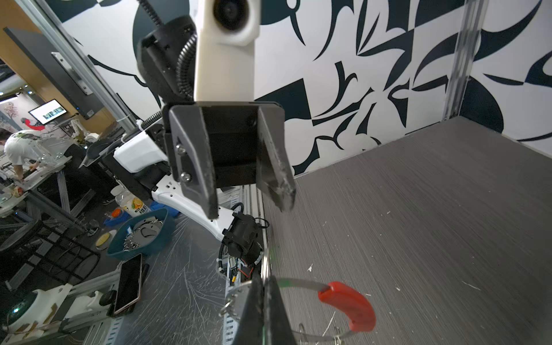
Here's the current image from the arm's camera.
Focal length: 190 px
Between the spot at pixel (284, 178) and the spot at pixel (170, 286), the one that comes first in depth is the spot at pixel (284, 178).
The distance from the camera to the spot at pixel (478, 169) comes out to 49.4 centimeters.
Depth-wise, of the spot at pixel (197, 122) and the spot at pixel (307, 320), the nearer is the spot at pixel (197, 122).
